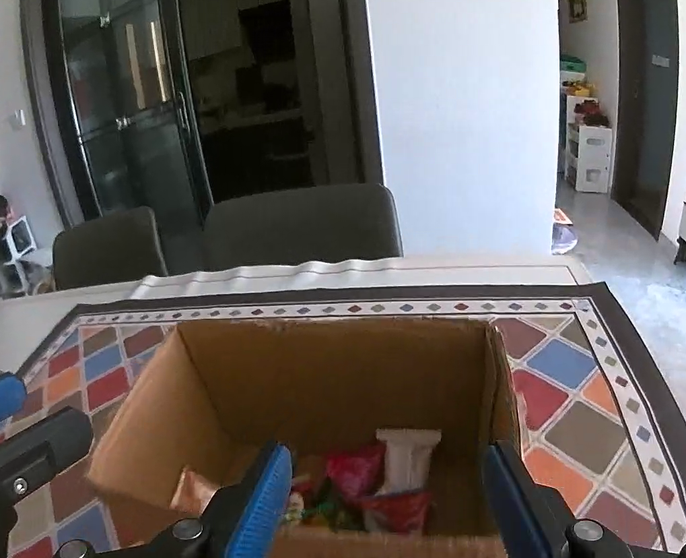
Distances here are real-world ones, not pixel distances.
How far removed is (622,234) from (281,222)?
8.188 ft

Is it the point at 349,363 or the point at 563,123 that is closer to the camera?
the point at 349,363

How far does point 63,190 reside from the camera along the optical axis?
1641 mm

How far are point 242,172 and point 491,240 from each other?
2.613m

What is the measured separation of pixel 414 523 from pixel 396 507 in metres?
0.018

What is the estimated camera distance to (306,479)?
11.83 inches

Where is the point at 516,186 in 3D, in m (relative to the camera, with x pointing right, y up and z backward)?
(0.575, 0.328, -1.297)

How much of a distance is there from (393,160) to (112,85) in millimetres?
1275

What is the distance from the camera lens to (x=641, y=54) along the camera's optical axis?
221.1 centimetres

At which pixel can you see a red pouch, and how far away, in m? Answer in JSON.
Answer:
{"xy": [396, 510], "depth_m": 0.257}

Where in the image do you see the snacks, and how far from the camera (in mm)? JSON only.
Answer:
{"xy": [375, 483], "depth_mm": 283}

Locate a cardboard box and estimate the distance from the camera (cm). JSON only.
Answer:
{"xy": [314, 372], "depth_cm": 28.9}

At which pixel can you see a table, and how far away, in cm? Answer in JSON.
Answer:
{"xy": [637, 412], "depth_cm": 31.7}

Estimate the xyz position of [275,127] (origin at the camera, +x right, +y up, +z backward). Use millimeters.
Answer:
(-571, 1257, -3260)

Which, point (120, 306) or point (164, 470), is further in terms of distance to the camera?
point (120, 306)

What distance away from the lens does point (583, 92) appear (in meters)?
2.940

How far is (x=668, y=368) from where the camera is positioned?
1.251 metres

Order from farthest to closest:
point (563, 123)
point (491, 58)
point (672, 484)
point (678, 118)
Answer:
point (563, 123) > point (678, 118) > point (491, 58) > point (672, 484)

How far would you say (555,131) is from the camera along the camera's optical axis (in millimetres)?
1179

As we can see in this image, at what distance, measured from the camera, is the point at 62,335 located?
648 millimetres

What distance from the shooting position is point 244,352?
0.961 ft

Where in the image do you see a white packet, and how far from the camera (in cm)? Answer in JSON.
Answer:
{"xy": [406, 454], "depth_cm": 28.4}
